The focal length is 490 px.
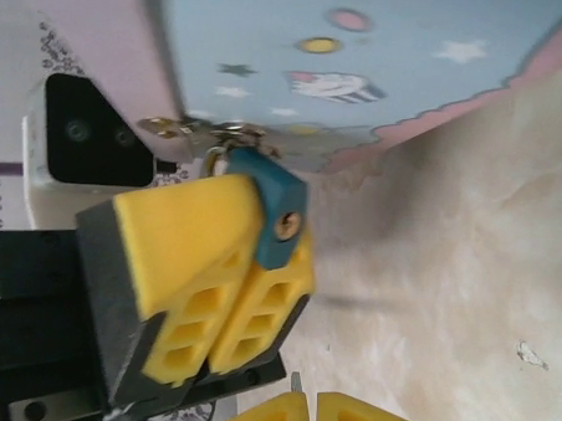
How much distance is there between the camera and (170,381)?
142 mm

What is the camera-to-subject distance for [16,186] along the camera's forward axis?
736 mm

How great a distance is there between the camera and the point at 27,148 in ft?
0.623

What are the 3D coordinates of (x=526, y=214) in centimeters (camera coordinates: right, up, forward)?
(6.9, -0.1, 13.4)

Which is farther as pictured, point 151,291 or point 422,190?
point 422,190

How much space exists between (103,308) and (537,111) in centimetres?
13.0

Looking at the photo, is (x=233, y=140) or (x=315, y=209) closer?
(x=233, y=140)

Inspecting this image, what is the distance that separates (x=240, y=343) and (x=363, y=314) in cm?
10.7

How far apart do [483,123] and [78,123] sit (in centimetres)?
14.4

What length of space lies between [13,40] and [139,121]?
0.769 metres

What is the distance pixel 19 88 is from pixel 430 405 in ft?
2.521

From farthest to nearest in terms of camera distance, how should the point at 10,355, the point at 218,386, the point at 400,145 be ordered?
the point at 400,145, the point at 218,386, the point at 10,355

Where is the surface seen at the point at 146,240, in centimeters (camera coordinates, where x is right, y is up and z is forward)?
(-3.3, -0.7, 12.2)

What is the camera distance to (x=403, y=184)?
7.89 inches

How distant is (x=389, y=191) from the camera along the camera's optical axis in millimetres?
213

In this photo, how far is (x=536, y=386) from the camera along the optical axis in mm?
132

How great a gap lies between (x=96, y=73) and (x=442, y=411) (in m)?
0.165

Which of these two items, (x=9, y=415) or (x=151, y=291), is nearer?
(x=151, y=291)

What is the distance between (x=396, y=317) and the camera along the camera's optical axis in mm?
213

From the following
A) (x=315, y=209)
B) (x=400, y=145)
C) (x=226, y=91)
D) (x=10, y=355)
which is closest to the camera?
(x=226, y=91)

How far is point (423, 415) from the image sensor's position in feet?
0.639

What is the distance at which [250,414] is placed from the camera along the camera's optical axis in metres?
0.080

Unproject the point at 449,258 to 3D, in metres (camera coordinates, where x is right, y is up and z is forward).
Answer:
(0.060, -0.017, 0.171)
